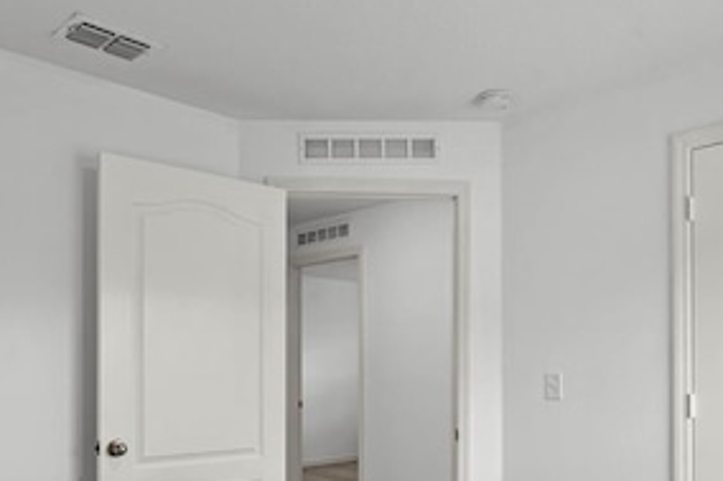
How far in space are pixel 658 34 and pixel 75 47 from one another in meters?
2.09

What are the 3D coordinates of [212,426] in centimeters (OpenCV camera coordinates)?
(-63, 80, 320)

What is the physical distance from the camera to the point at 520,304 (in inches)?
138

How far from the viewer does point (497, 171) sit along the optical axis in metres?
3.67

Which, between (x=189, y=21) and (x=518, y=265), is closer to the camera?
(x=189, y=21)

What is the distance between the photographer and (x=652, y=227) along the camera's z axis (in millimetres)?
3052

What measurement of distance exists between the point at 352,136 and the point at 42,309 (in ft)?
5.15

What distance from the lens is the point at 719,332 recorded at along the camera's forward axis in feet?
9.08

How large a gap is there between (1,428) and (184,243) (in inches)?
39.0

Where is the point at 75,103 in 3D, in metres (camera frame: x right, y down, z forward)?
(-1.12, -0.52, 3.16)

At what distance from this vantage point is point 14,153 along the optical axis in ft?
9.69

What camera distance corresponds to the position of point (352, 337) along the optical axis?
10.0m

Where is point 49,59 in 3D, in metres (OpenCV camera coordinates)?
(-1.17, -0.66, 3.07)

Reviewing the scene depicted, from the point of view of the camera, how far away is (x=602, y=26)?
2.74 meters

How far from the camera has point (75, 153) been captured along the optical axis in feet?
10.3

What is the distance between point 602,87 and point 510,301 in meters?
1.01

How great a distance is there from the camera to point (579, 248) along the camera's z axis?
3.30 metres

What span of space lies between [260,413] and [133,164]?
1.18 meters

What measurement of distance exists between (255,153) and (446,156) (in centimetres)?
89

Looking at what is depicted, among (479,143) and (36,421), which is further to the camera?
(479,143)
